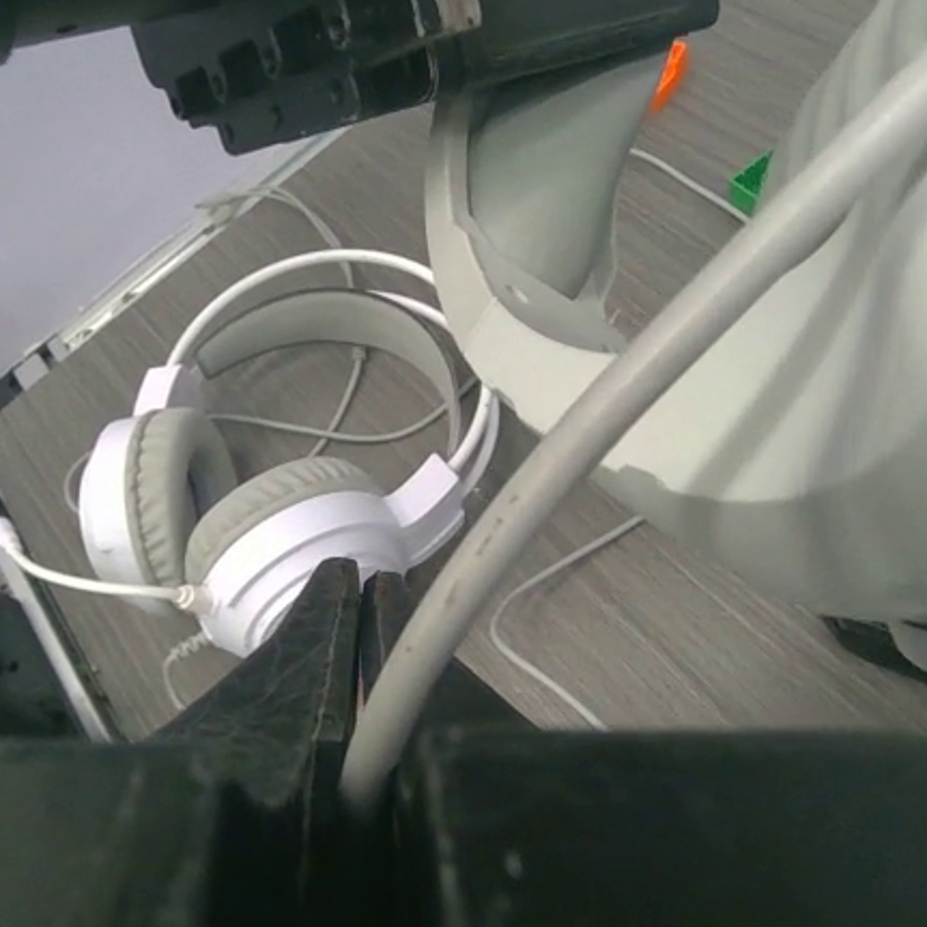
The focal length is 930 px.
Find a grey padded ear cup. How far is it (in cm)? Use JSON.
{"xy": [308, 478], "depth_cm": 39.2}
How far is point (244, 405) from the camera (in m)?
0.542
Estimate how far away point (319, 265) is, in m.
0.546
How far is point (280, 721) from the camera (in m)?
0.084
